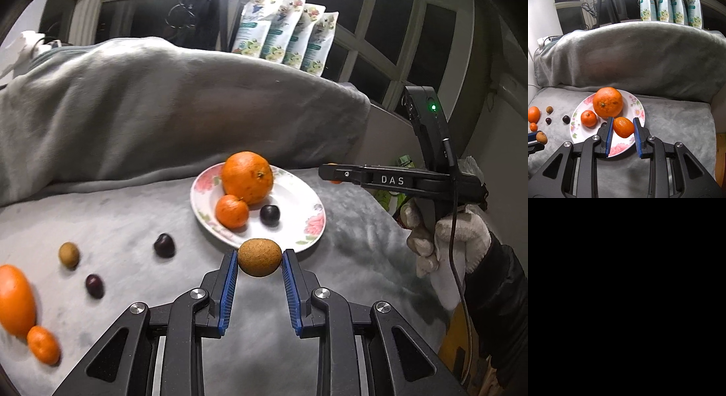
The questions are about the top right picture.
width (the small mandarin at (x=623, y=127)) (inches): 0.9
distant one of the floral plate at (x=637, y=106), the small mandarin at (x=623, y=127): floral plate
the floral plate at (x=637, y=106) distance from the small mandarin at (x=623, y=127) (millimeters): 113
